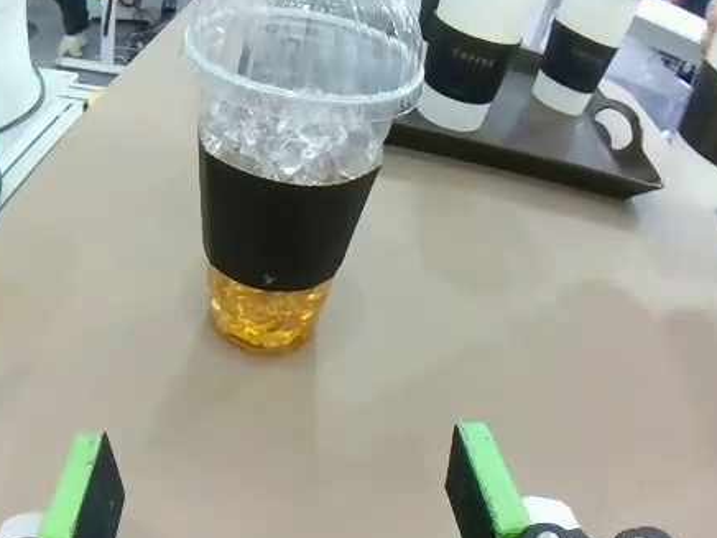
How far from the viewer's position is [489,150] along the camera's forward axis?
1.524ft

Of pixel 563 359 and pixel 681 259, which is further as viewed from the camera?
pixel 681 259

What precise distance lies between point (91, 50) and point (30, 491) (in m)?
2.625

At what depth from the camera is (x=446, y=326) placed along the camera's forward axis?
1.079 ft

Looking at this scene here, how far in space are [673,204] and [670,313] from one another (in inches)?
7.22

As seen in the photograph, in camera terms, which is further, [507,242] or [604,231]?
[604,231]

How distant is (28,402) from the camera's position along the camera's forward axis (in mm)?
232

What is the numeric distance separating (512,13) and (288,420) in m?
0.347

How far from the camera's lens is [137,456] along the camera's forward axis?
22.9cm

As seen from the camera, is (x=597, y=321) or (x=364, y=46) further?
(x=597, y=321)

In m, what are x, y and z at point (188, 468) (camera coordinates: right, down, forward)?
(-0.070, 0.083, 0.231)

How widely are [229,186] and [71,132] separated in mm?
252

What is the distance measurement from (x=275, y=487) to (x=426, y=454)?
0.072 meters

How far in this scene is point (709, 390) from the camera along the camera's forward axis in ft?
1.092

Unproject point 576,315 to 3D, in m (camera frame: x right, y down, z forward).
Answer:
(0.139, 0.030, 0.361)

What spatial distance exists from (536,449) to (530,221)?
205 mm

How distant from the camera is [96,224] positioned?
32.9 centimetres

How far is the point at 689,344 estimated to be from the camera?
1.197 feet

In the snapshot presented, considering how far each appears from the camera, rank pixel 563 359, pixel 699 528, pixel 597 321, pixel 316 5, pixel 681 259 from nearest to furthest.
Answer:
pixel 316 5 < pixel 699 528 < pixel 563 359 < pixel 597 321 < pixel 681 259

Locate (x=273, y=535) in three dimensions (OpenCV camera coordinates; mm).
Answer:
(-33, 105, 218)

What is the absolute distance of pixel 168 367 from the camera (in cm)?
26.7

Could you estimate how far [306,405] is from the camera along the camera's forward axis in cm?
27.0

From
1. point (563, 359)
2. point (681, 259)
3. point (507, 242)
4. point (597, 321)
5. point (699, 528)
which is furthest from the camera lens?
point (681, 259)
